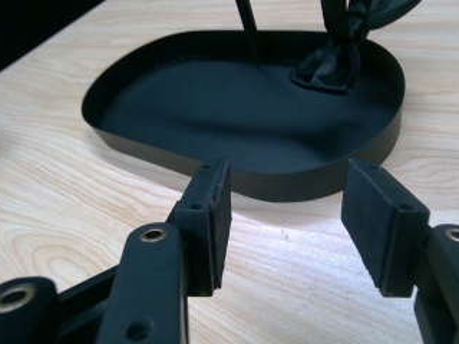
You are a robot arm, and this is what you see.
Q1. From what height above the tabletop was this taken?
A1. About 16.3 cm

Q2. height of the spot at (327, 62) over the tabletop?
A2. About 5.2 cm

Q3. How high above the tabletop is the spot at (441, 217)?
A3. About 0.0 cm

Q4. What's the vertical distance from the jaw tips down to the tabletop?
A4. About 7.4 cm

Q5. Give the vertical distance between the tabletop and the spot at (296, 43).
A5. About 2.2 cm

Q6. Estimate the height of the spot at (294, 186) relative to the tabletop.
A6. About 1.8 cm

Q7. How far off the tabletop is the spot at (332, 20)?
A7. About 7.2 cm

